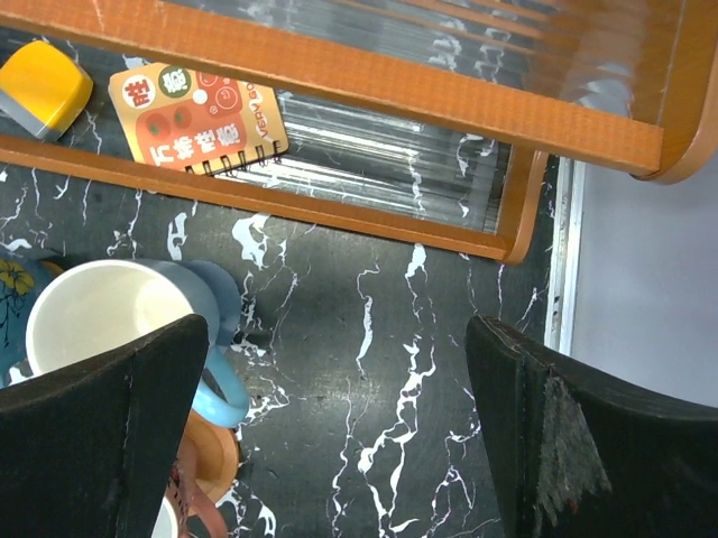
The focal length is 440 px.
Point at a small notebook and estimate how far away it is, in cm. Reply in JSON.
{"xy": [196, 118], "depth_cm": 29.9}
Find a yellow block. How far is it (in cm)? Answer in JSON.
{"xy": [38, 84], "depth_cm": 27.7}
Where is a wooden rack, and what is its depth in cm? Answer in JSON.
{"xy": [337, 67], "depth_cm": 16.7}
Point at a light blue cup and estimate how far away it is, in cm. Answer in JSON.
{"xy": [107, 325], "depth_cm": 26.6}
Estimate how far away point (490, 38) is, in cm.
18.2
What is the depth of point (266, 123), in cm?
30.3
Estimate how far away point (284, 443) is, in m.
0.34
